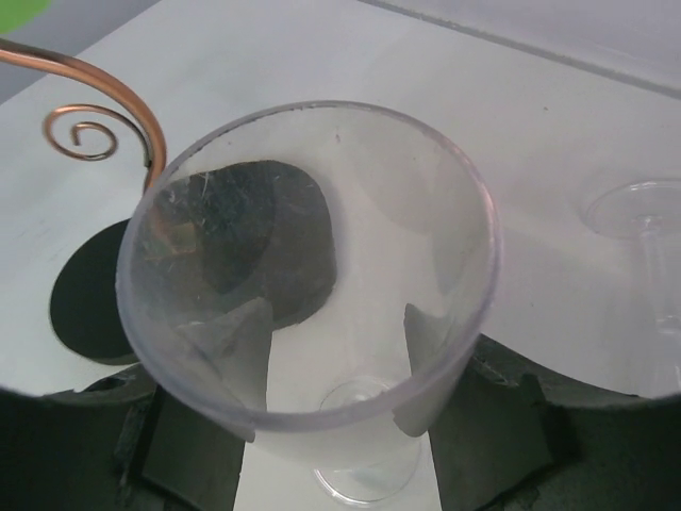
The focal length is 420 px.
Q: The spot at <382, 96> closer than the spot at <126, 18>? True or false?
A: true
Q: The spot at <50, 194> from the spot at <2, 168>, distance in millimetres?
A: 77
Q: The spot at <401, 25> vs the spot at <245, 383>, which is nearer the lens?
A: spot at <245, 383>
